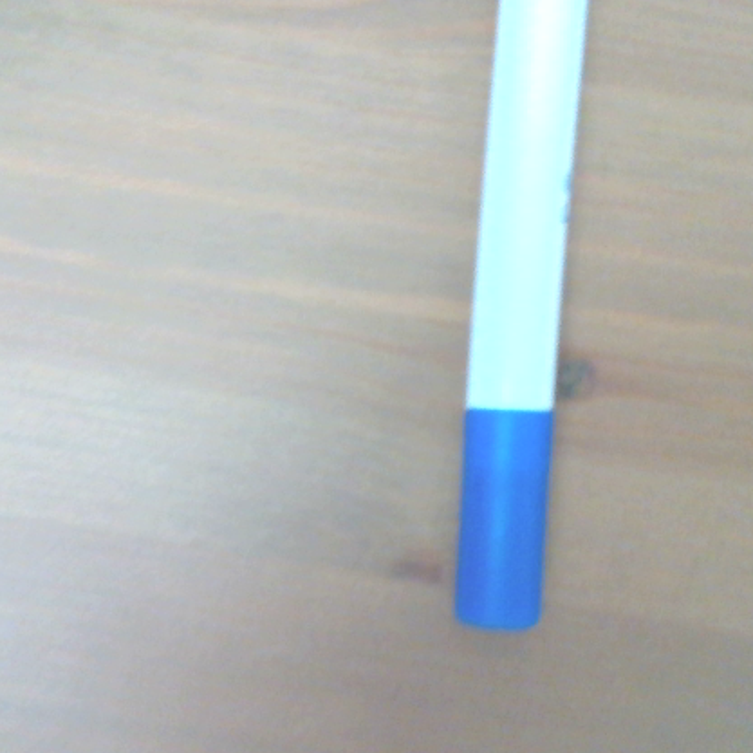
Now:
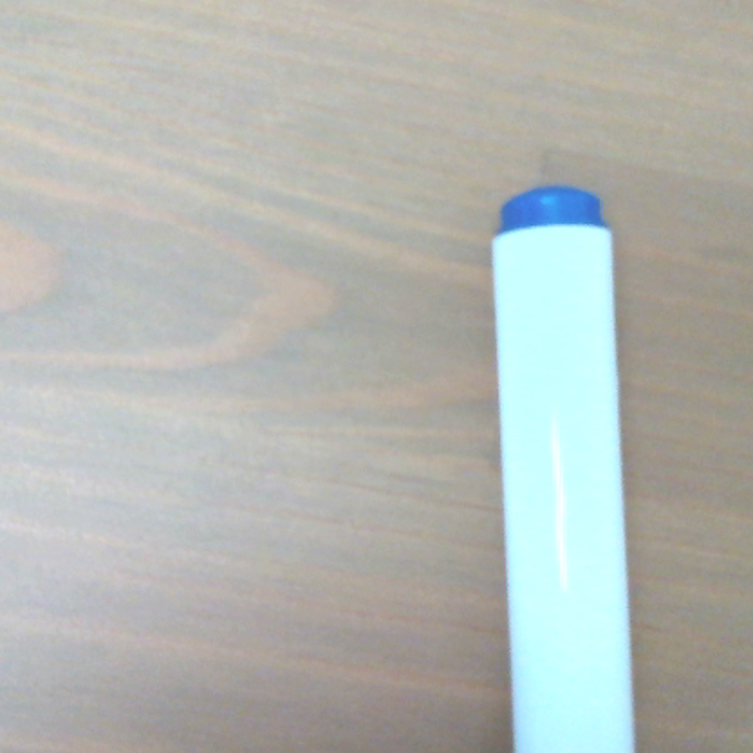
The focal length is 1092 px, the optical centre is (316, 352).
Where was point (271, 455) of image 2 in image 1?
[403, 74]
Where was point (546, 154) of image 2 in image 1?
out of view
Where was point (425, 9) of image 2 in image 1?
out of view
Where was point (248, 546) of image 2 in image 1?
[387, 141]
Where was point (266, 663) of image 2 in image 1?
[401, 226]
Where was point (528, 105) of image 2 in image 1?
out of view
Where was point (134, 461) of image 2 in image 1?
[302, 79]
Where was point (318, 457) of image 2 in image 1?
[438, 74]
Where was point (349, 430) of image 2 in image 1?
[461, 53]
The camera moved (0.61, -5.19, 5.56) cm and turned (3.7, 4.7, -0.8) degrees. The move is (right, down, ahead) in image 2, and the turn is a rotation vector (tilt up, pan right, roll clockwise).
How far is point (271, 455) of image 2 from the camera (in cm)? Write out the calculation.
Match in image 1: (403, 74)
Lens distortion: small
Without the rotation = (403, 74) rotated by (-3.7, -4.7, 0.8) degrees = (316, 149)
Disparity in y = 149 - 455 = -306 px
Pixels from centre = 149 - 352 = -203 px
Depth = (focal length * move down - pixels from centre * move ahead) / disparity = (1092 * (-5.19) - (-203) * 5.56) / (-306) = (-5667.48 - (-1128.68)) / (-306) = -4538.8 / (-306) = 14.8 cm
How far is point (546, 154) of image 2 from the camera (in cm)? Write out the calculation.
Match in image 1: out of view, so can't triangulate
Depth by eye: about 15.3 cm
